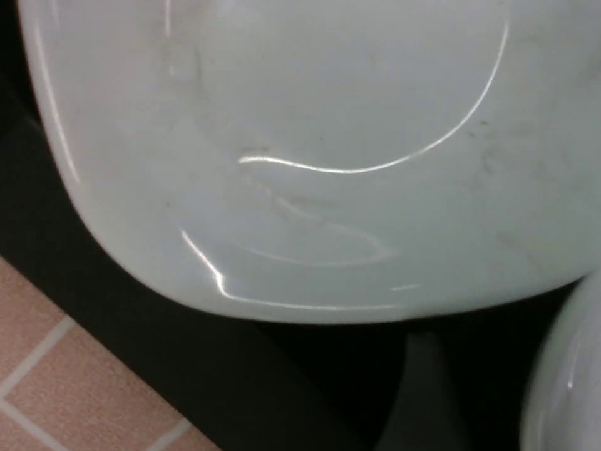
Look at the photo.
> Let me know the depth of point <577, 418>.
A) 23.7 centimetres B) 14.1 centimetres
B
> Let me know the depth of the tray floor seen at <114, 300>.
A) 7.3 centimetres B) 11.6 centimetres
B
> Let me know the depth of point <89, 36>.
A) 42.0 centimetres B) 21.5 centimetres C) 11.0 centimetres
C
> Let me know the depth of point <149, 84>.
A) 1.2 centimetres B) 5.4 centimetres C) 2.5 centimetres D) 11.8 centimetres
D
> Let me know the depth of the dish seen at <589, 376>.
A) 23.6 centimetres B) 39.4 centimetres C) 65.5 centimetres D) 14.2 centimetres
D
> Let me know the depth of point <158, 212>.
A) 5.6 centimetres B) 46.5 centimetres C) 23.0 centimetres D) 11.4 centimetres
D
